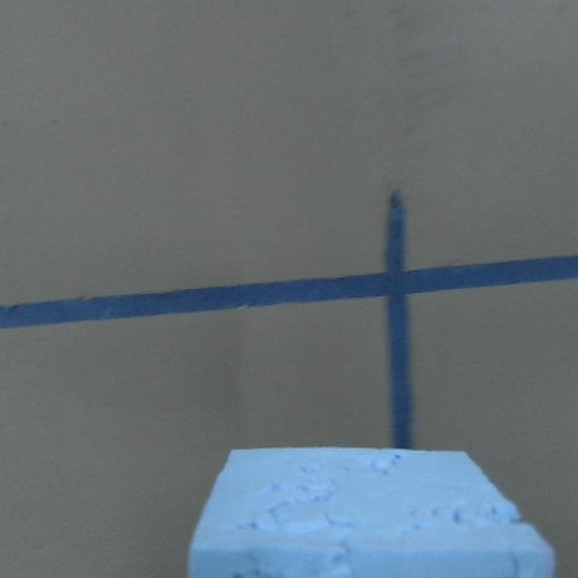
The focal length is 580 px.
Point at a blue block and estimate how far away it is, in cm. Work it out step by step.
Pixel: (290, 512)
Endpoints: (202, 512), (518, 512)
Span in pixels = 518 - 202 = 316 px
Actual span: about 6.5 cm
Distance from the camera = focal length * actual span / span in pixels = 580 * 6.5 / 316 = 11.9 cm
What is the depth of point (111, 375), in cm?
25.0
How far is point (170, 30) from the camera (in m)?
0.25
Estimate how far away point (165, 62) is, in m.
0.25
